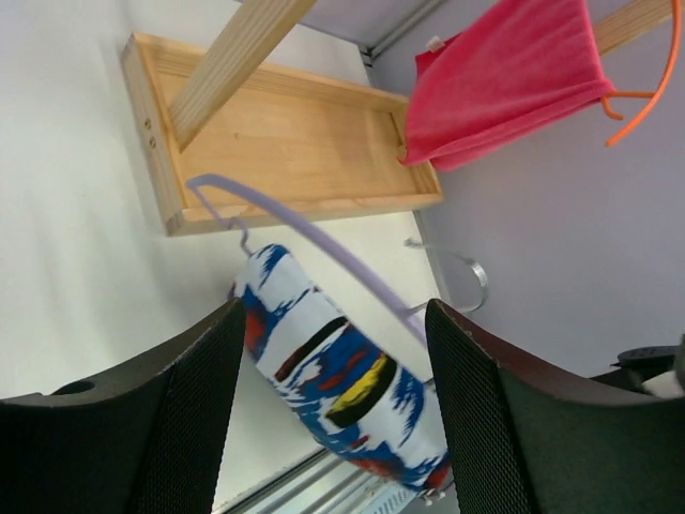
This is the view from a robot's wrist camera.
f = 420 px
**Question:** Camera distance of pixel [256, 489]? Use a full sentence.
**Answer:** The estimated depth of pixel [256, 489] from the camera is 47.3 centimetres.

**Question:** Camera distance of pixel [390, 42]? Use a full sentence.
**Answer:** The estimated depth of pixel [390, 42] from the camera is 91.4 centimetres.

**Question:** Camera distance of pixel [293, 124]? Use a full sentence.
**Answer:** The estimated depth of pixel [293, 124] from the camera is 68.2 centimetres.

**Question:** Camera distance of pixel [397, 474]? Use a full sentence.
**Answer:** The estimated depth of pixel [397, 474] from the camera is 35.5 centimetres.

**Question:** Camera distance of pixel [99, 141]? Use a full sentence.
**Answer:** The estimated depth of pixel [99, 141] from the camera is 46.3 centimetres.

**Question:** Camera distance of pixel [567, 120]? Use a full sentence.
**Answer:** The estimated depth of pixel [567, 120] from the camera is 73.9 centimetres.

